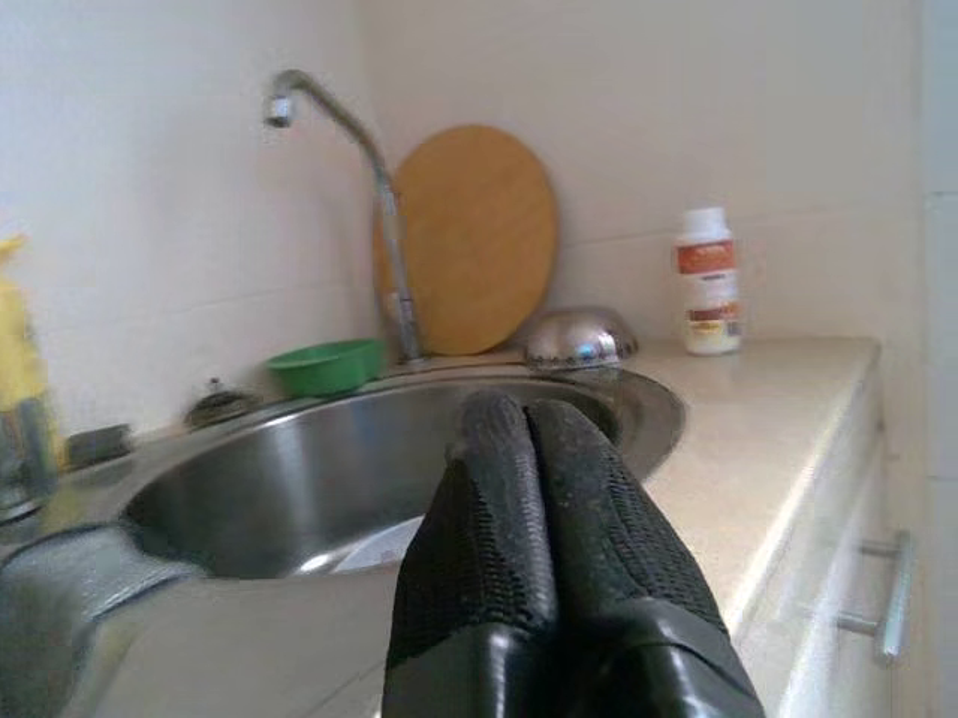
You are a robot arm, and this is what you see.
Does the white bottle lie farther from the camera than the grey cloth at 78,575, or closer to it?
farther
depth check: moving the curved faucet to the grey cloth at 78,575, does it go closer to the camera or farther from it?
closer
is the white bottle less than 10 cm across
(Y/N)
Y
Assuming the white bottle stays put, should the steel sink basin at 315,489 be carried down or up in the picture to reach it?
up
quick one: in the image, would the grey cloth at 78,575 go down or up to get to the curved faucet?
up
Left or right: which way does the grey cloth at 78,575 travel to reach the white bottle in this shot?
right
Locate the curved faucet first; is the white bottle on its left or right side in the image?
right
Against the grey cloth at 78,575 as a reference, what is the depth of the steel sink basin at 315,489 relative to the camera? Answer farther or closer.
farther
